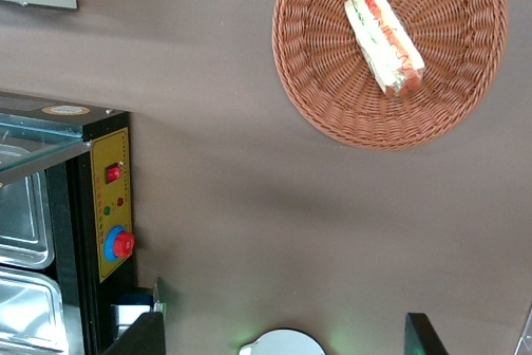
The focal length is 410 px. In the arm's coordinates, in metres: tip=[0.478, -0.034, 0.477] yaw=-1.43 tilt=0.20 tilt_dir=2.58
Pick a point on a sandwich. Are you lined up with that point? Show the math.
Sandwich: pixel (383, 38)
Where the gripper would land: (349, 124)
Error right in the image ≈ 0.043 m
Error up in the image ≈ 0.115 m
Image right, in the arm's axes = (cos(yaw), sin(yaw)) = (cos(-1.43), sin(-1.43)) = (0.140, -0.990)
Image up, in the arm's axes = (-sin(yaw), cos(yaw)) = (0.990, 0.140)
Move = error right × image right + error up × image up = 0.043 × (0.140, -0.990) + 0.115 × (0.990, 0.140) = (0.120, -0.026) m
Goal = tip + move = (0.478, -0.034) + (0.120, -0.026) = (0.598, -0.060) m
Length of the move = √(0.120² + (-0.026)²) = 0.123 m
Lined up (within 0.02 m)? 0.123 ≥ 0.02, so no
